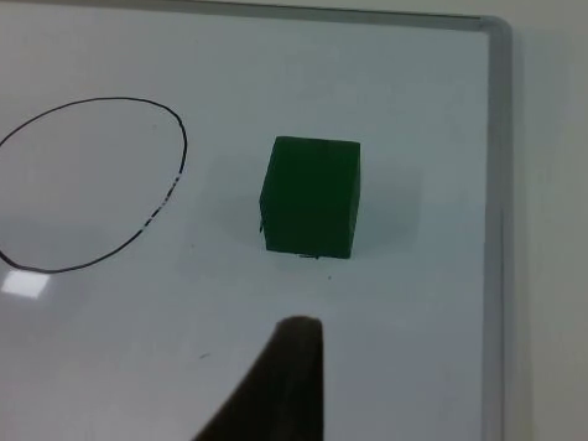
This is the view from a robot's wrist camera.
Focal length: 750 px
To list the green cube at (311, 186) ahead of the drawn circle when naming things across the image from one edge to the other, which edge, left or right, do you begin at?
right
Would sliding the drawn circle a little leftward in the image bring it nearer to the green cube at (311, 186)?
no
